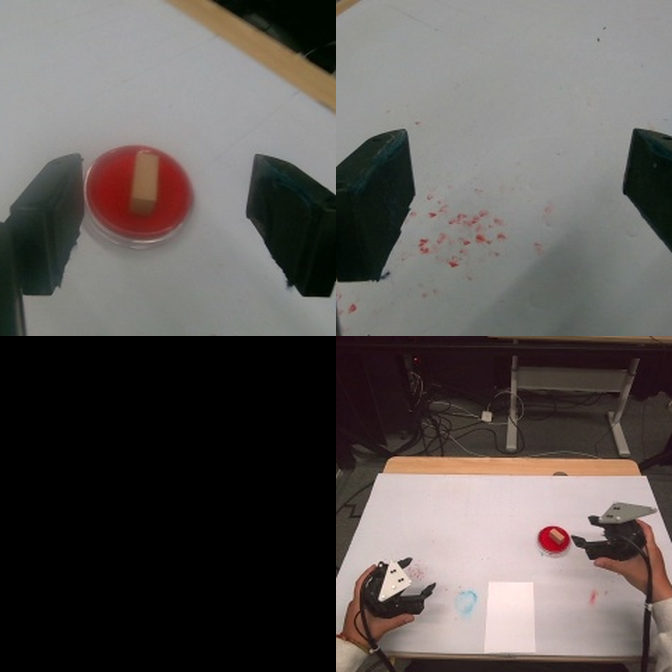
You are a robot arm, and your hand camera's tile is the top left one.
Grasp planning: width of the small wooden block at (145, 183)?
1.6 cm

Estimate the distance from the camera to the small wooden block at (145, 183).
19.3 cm

